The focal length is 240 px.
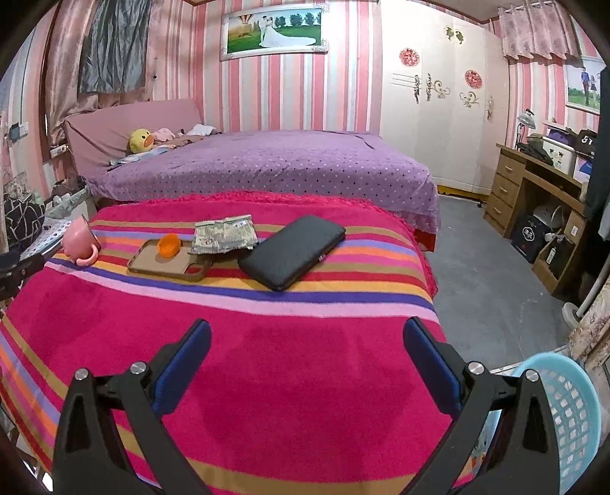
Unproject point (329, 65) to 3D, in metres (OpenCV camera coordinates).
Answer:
(0.275, -2.144, 2.104)

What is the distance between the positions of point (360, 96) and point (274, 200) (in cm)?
260.4

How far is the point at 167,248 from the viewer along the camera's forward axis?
12.36 inches

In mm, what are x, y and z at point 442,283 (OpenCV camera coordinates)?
(674, 168, 1018)

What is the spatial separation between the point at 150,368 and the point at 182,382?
16mm

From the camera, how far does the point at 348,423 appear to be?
0.453 ft

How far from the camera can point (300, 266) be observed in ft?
0.919

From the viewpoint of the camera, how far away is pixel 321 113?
8.061ft

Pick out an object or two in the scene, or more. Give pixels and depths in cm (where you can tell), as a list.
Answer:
- orange cap (169,245): 31.9 cm
- blue basket (568,411)

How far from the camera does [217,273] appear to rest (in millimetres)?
288

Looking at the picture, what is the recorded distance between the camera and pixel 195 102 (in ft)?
7.928

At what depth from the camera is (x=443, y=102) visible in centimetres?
168.0

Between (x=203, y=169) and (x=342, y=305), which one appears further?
(x=203, y=169)

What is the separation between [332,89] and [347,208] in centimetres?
260.4

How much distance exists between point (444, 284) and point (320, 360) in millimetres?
1066

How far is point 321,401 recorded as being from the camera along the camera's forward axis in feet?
0.509

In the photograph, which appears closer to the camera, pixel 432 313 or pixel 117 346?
pixel 117 346

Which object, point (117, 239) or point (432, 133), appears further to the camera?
point (432, 133)
